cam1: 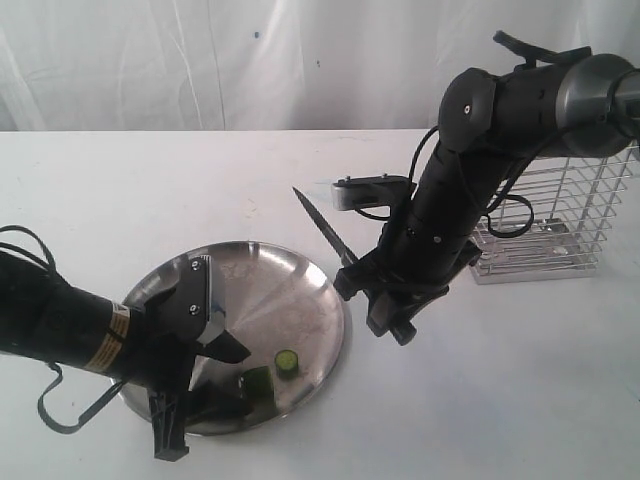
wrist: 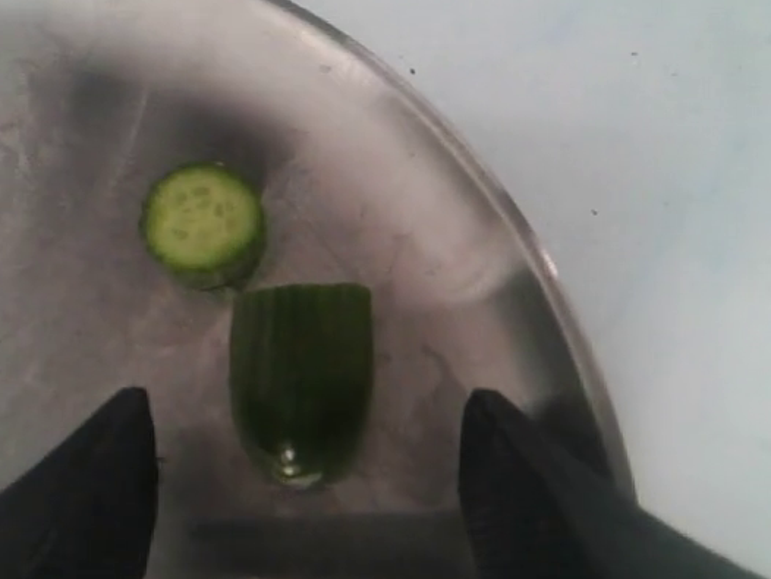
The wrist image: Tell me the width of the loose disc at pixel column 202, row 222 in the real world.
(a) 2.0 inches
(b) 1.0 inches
(b)

